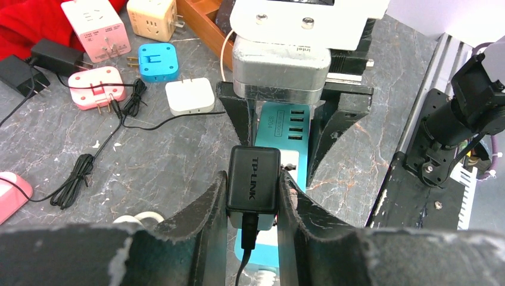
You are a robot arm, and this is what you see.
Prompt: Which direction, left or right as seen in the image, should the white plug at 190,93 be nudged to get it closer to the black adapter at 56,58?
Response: left

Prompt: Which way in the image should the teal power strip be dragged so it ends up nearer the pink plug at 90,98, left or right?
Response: left

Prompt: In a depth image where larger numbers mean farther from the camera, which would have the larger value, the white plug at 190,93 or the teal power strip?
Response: the white plug

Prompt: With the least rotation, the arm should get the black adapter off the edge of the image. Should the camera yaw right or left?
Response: right

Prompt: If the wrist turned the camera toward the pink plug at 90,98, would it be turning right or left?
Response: left

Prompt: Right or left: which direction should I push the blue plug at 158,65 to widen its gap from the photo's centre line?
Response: left

